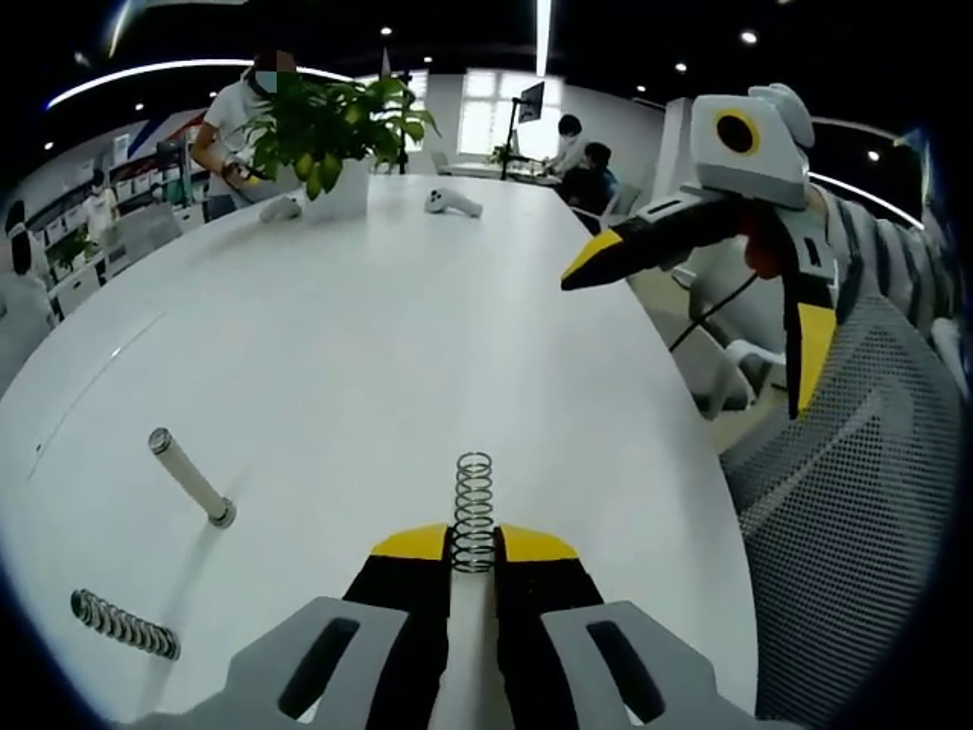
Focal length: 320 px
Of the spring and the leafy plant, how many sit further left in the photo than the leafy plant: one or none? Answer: none
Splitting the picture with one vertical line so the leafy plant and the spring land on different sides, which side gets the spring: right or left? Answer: right
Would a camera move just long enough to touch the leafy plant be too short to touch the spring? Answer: no
